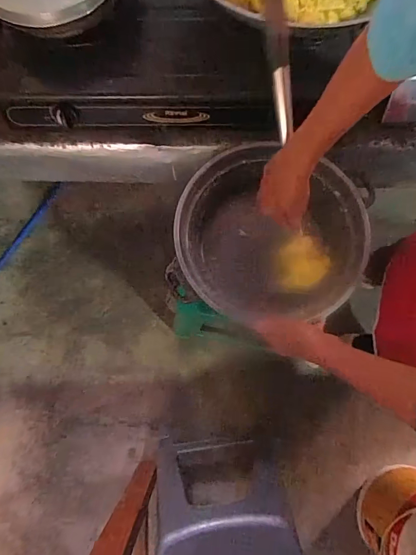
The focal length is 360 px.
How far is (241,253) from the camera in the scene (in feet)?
2.285

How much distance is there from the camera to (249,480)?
1023 millimetres

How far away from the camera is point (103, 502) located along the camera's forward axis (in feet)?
3.394

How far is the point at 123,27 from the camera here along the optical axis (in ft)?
2.275

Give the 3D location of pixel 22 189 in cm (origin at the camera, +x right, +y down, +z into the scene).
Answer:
(-62.2, -29.6, 121.7)

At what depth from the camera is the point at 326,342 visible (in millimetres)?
483

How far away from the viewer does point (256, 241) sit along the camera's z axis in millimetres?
708

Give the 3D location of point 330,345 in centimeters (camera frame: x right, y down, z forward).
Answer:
(16.0, 9.0, 47.7)

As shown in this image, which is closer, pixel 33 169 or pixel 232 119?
pixel 232 119

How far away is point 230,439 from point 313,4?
3.278 feet

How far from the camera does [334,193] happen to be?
637 mm

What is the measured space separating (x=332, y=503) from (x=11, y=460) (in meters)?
0.915

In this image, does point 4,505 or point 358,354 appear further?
point 4,505

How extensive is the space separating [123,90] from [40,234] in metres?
0.685

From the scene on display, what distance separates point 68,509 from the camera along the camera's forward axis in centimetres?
102.8

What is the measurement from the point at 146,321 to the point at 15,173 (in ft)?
1.798

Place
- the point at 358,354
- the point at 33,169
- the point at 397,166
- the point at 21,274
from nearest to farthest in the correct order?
the point at 358,354 → the point at 397,166 → the point at 33,169 → the point at 21,274

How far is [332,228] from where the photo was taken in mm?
649

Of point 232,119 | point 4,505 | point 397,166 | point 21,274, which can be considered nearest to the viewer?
point 232,119

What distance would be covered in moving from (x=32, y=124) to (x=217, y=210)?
40.7cm

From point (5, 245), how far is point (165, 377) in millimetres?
690

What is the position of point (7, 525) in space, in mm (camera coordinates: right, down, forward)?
(-554, 688, 1006)
